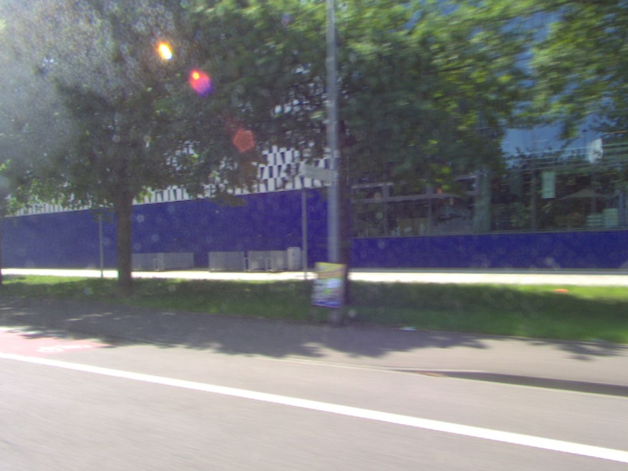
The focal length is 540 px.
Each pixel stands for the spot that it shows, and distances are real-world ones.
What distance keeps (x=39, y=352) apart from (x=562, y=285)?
15.7m

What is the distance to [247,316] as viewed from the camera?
1298 cm

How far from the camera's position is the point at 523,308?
1419cm

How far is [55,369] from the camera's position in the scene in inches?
305

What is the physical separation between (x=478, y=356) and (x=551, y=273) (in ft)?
59.6

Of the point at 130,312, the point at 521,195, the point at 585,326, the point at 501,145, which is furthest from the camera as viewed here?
the point at 521,195

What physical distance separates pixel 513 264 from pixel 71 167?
19.9 meters

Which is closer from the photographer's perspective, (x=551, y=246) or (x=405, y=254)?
(x=551, y=246)

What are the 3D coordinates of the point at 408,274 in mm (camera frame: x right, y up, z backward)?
(4628, -1843, -25970)

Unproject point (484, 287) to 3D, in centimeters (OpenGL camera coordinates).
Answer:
(580, -169, -1803)

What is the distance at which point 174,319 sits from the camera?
13.3m

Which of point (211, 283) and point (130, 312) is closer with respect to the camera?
point (130, 312)

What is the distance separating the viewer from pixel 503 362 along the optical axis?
721cm

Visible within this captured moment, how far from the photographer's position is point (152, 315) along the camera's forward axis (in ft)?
47.0

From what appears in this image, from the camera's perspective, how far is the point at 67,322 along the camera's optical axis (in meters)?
13.7

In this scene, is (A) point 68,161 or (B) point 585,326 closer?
(B) point 585,326

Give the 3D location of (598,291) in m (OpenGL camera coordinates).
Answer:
(8.89, -1.66, -16.41)

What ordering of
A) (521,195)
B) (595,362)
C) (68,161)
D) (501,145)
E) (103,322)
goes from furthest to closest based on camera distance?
(521,195), (68,161), (501,145), (103,322), (595,362)

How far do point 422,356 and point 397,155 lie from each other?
515cm

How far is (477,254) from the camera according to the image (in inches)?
1071

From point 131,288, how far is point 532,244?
60.1 feet

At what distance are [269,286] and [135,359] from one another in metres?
13.6

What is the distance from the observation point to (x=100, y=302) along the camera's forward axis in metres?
18.7
